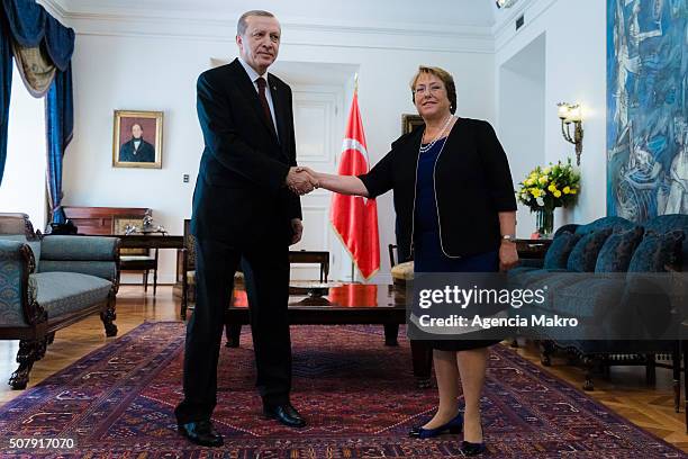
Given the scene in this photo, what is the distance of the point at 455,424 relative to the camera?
6.77ft

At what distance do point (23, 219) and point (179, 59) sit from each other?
3960 millimetres

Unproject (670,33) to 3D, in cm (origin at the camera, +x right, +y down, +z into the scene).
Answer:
(215, -129, 392)

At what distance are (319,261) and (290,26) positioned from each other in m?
3.19

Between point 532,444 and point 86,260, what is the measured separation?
10.3 feet

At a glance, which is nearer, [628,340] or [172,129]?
[628,340]

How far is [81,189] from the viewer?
7.12 m

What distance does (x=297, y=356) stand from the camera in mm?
3498

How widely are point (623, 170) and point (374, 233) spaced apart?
9.68 feet

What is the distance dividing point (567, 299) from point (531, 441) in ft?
4.08

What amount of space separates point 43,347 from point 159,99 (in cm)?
471

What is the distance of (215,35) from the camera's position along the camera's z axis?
23.8 feet

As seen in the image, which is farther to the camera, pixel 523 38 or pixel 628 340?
pixel 523 38

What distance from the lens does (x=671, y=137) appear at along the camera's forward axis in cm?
389

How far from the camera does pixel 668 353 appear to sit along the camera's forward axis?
2977mm

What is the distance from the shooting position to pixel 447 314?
1937 mm

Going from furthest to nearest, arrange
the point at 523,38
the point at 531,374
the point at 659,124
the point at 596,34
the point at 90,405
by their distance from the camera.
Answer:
the point at 523,38
the point at 596,34
the point at 659,124
the point at 531,374
the point at 90,405

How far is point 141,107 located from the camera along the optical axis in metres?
7.20

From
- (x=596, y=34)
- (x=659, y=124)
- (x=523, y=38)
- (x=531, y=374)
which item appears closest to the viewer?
(x=531, y=374)

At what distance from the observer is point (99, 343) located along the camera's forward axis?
3734 millimetres

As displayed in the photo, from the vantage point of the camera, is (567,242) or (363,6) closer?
(567,242)

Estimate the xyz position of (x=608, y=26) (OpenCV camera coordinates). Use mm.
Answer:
(2141, -1641, 4816)

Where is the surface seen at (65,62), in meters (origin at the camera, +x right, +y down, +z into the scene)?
(-3.13, -1.88, 6.70)
